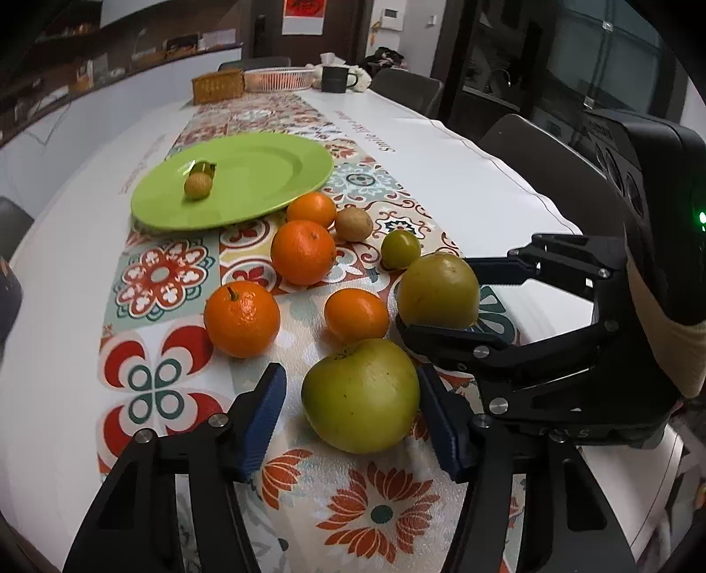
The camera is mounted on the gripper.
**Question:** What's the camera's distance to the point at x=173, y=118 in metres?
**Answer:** 0.479

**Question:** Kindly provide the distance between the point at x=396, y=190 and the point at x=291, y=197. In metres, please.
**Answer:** 0.124

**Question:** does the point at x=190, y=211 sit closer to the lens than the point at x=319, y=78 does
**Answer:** Yes.

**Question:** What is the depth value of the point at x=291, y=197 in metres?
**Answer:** 0.201

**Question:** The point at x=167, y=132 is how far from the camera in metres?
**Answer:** 0.397

